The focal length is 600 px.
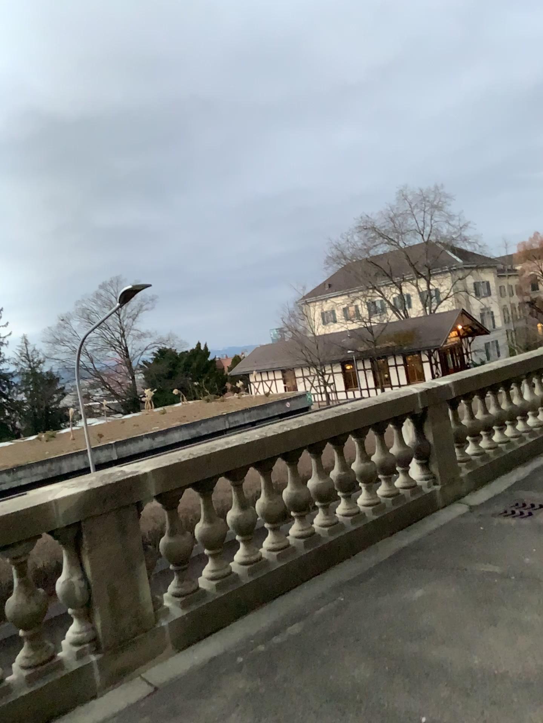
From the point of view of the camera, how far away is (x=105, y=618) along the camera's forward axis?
3.21 m

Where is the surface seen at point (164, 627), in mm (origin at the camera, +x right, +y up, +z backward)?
(-605, -1561, -3416)

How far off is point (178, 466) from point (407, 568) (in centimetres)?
171

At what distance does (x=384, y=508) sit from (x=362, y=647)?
73.0 inches

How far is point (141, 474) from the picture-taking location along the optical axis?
11.3 ft

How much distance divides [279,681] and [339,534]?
1.63m

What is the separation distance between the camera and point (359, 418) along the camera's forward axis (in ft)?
15.7

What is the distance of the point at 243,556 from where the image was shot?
3.99 metres

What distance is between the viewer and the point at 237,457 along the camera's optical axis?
3939mm

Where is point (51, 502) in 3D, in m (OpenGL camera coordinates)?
(-1.14, -0.77, -3.10)

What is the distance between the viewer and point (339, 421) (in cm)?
463

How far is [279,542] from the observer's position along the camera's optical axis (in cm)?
418

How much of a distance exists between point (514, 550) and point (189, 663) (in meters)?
2.19

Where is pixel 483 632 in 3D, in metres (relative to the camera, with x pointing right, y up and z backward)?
(1.06, -1.38, -2.96)

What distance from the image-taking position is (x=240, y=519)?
4016 mm

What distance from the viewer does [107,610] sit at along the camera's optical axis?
323cm
